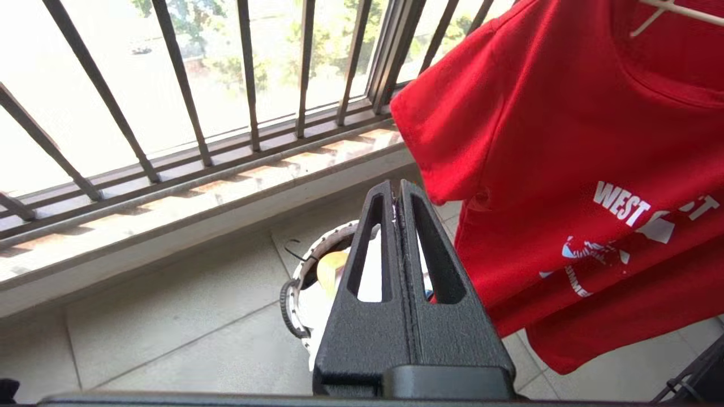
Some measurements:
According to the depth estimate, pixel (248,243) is 125.8 centimeters from the camera.
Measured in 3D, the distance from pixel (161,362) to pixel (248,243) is 42.4 centimeters.
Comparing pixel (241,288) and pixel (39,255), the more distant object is pixel (241,288).
